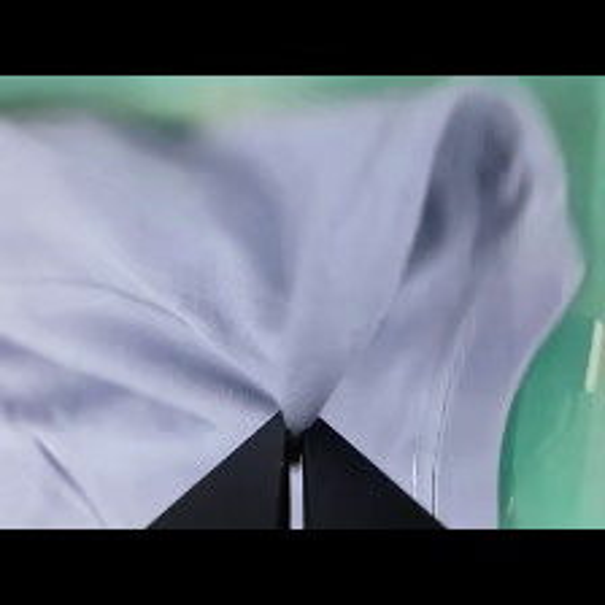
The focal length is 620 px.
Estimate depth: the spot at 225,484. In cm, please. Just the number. 12.0
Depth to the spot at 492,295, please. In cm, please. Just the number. 21.1
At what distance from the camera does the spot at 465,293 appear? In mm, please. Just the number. 214
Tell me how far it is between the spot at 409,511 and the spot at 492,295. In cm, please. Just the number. 12.2
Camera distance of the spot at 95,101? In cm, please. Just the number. 23.0
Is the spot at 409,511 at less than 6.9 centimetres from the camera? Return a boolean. false
